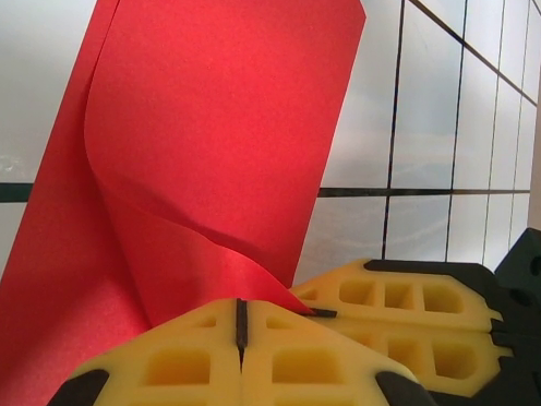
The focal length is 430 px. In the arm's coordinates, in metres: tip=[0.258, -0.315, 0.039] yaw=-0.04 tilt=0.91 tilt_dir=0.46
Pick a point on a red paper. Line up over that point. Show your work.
Red paper: at (173, 198)
Spot straight below the gripper: (170, 295)
Error right in the image ≈ 0.006 m
Error up in the image ≈ 0.023 m
Image right, in the arm's axes = (cos(yaw), sin(yaw)) = (cos(-0.04), sin(-0.04)) = (0.999, -0.040)
Image up, in the arm's axes = (-sin(yaw), cos(yaw)) = (0.040, 0.999)
Move = error right × image right + error up × image up = 0.006 × (0.999, -0.040) + 0.023 × (0.040, 0.999) = (0.007, 0.023) m
Target = tip + move = (0.258, -0.315) + (0.007, 0.023) = (0.265, -0.292) m
Distance to move = √(0.007² + 0.023²) = 0.024 m
Lined up before the move (within 0.02 m)? 0.024 ≥ 0.02, so no
